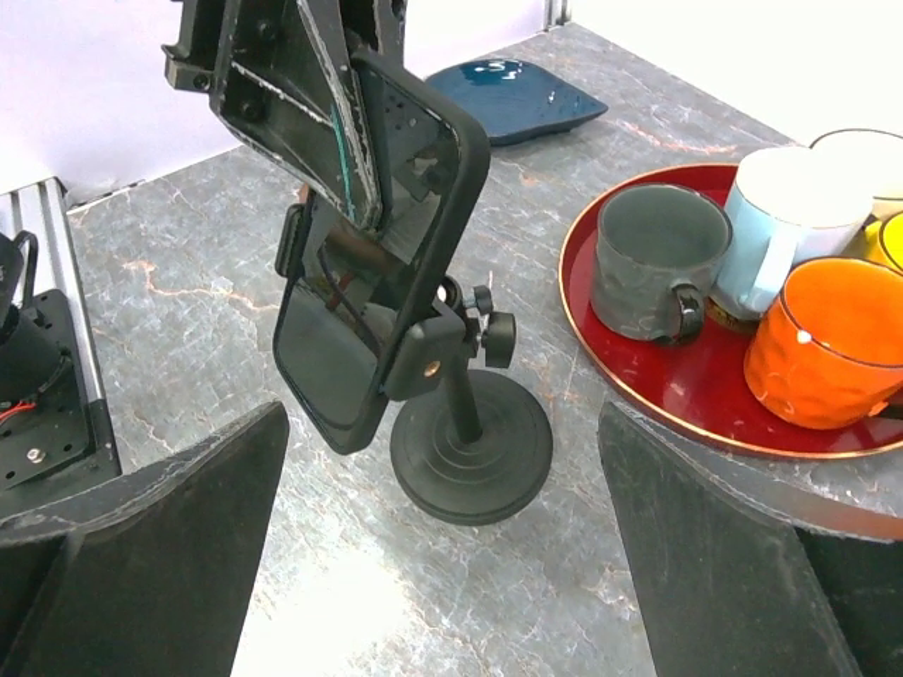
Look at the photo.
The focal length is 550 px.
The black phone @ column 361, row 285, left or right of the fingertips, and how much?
left: 3.0 centimetres
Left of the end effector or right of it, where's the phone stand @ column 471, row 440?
right
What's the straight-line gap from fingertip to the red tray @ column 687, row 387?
about 30.9 centimetres
